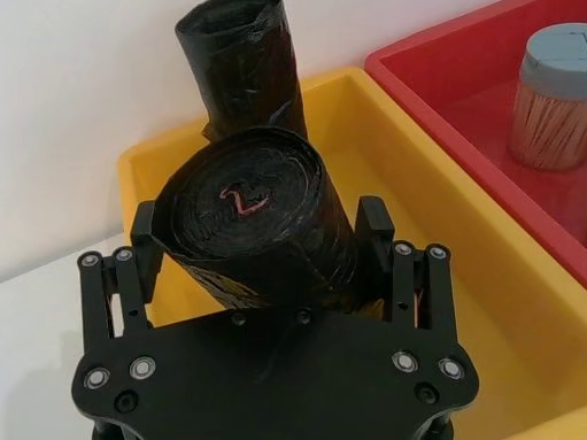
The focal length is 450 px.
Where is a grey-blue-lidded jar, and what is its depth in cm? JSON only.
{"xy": [568, 66], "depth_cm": 24.6}
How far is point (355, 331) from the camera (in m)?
0.11
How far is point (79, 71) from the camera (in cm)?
26.6
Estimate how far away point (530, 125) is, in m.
0.28
